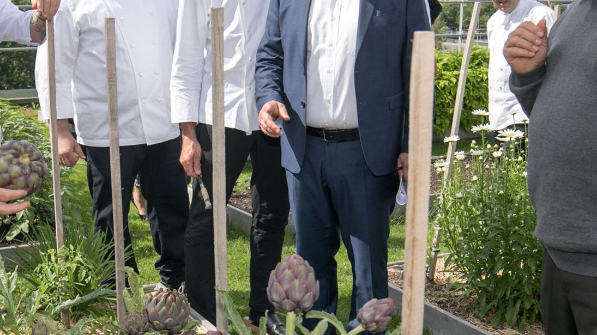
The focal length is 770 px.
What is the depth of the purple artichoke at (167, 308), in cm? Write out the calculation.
Endpoints: (145, 309), (190, 309)
True size ≈ 12.0 cm
Size in the image = 190 - 145 = 45 px
Distance from the camera = focal length * true size / size in the image = 770 * 12.0 / 45 = 205.3 cm
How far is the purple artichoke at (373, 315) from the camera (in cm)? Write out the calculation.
Endpoints: (356, 315), (393, 315)
True size ≈ 7.7 cm
Size in the image = 393 - 356 = 37 px
Distance from the camera = focal length * true size / size in the image = 770 * 7.7 / 37 = 160.2 cm
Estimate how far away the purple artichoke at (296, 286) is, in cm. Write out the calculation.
Endpoints: (294, 253), (294, 311)
True size ≈ 12.1 cm
Size in the image = 311 - 253 = 58 px
Distance from the camera = focal length * true size / size in the image = 770 * 12.1 / 58 = 160.6 cm
